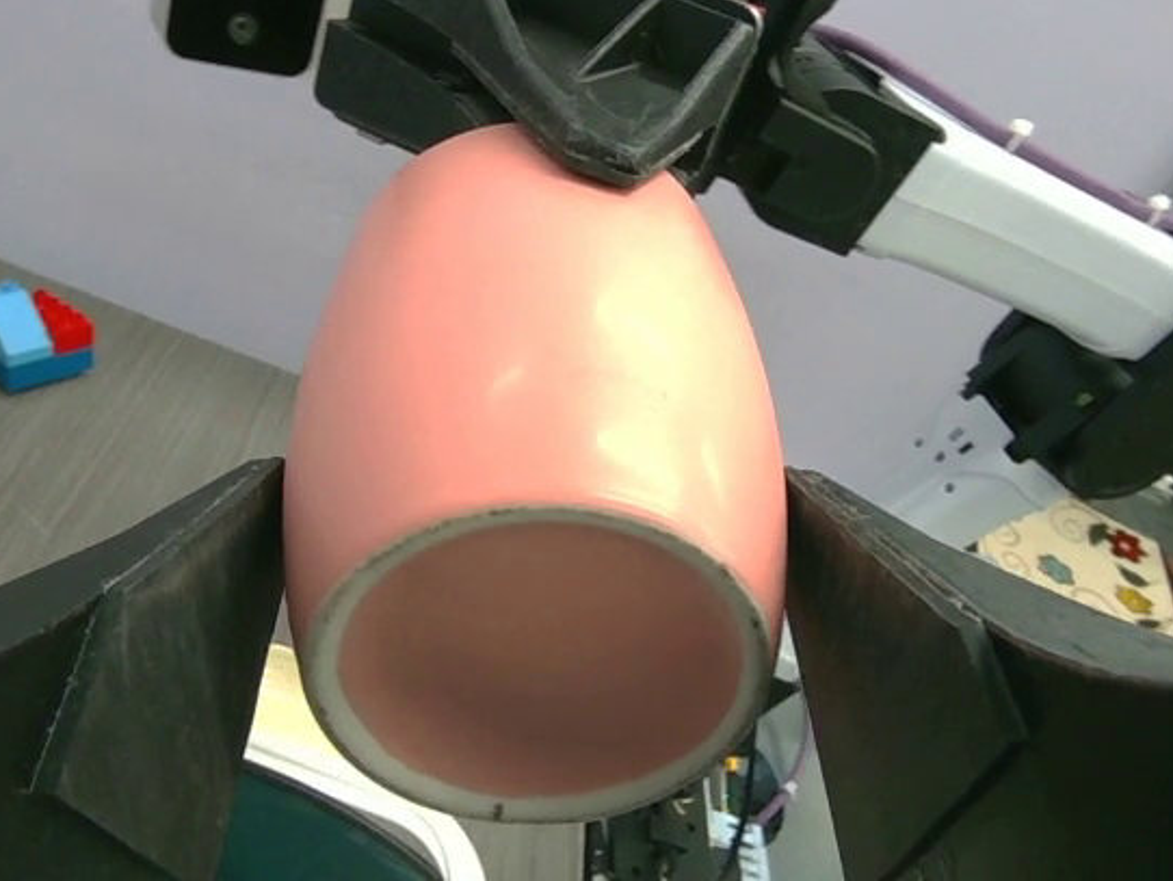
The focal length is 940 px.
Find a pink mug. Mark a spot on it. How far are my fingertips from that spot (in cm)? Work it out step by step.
Where the fingertips would meet: pixel (525, 479), depth: about 14.9 cm
Pink mug: pixel (535, 492), depth: about 10.1 cm
Ahead = object depth - fingertip depth = 10.1 - 14.9 = -4.8 cm
Right of the fingertips: about 0.2 cm
Down from the fingertips: about -0.4 cm
Straight-line distance = sqrt(ahead^2 + right^2 + down^2) = sqrt((-4.8)^2 + 0.2^2 + (-0.4)^2) = 4.8 cm
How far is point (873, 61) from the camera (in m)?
0.400
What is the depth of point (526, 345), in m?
0.116
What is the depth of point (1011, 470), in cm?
47.7
